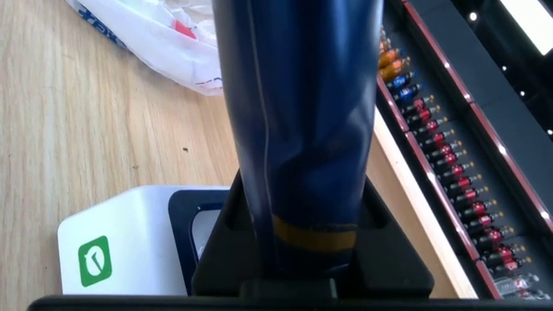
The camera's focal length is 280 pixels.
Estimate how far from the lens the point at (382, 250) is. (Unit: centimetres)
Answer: 7.2
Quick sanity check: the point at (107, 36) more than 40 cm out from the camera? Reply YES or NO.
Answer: NO.
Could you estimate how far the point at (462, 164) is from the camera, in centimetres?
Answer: 175.9
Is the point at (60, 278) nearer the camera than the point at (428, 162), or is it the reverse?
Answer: point at (60, 278)
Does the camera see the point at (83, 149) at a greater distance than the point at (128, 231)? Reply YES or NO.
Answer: YES.
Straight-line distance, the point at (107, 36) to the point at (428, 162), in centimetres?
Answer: 197.2
